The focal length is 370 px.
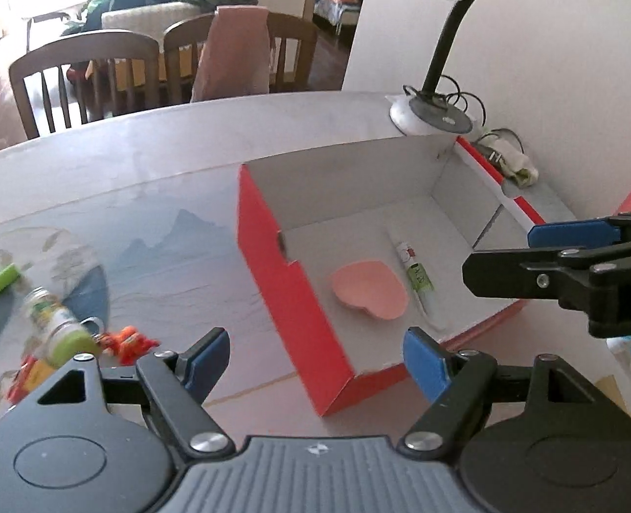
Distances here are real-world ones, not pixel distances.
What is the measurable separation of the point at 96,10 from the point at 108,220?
6.203 ft

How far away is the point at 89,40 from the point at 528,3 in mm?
1008

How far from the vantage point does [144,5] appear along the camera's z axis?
4.795 feet

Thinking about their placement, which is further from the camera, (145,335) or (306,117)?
(306,117)

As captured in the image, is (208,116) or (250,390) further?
(208,116)

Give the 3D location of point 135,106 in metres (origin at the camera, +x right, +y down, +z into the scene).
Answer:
(-0.832, -0.682, 1.446)

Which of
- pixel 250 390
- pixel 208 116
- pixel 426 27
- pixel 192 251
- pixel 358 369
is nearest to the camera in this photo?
pixel 250 390

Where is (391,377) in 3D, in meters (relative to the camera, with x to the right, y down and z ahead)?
(0.055, 0.088, 0.254)

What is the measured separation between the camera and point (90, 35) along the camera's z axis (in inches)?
26.06

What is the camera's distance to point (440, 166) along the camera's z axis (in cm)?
43.7

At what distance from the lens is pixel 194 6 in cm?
138.0

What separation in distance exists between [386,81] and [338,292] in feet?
2.846

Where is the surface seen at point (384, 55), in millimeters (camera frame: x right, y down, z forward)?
(202, -590, 955)

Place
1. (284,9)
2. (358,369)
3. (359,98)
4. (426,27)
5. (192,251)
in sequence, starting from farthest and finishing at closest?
(284,9), (426,27), (359,98), (192,251), (358,369)

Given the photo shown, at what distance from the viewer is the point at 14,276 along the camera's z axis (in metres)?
0.294

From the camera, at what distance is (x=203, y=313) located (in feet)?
1.073

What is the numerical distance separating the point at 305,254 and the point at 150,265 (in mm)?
162

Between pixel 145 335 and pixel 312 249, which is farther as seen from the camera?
pixel 312 249

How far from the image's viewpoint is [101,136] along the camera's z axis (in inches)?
18.06

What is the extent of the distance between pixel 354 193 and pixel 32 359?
1.211 feet

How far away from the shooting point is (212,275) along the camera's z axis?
35.4 centimetres

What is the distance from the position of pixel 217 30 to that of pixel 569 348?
1012mm

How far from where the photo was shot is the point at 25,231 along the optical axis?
0.338 meters
